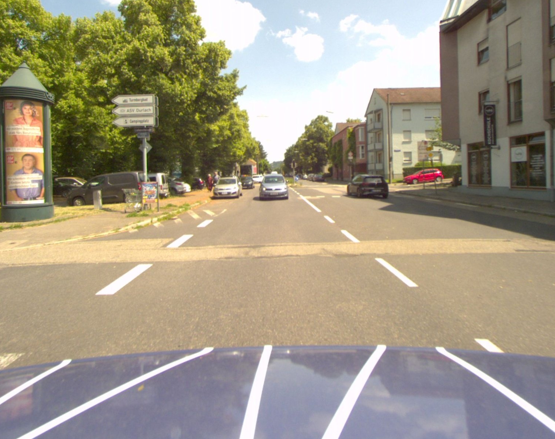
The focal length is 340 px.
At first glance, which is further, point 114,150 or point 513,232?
point 114,150

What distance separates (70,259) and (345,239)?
6.58 meters

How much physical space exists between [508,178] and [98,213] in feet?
64.1

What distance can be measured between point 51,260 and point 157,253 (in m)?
2.29

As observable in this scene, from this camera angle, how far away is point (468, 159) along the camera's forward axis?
20465mm

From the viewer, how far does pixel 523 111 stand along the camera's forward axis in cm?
1644

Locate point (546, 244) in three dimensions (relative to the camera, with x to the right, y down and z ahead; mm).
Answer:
(6309, 549, 8182)

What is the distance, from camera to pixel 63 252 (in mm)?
8252

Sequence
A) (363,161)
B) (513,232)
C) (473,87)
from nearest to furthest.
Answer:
1. (513,232)
2. (473,87)
3. (363,161)

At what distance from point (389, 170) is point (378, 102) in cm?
1035

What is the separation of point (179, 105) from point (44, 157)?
8802 millimetres

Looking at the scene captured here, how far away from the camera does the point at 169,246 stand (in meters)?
8.40

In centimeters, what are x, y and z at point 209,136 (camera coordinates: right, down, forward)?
(-675, -822, 3232)

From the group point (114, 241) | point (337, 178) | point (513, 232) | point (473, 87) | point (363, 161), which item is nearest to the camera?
point (114, 241)

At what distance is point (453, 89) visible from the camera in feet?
67.9

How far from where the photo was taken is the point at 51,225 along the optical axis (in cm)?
1081

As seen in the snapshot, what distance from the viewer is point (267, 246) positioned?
28.1ft

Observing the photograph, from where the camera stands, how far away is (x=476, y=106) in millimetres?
19164

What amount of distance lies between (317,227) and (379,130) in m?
37.3

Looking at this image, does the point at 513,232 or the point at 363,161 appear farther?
the point at 363,161

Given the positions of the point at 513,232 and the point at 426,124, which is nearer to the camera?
the point at 513,232

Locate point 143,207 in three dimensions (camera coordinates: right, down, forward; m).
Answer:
(-6.72, -0.65, 16.70)

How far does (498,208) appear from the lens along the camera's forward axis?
1570 cm
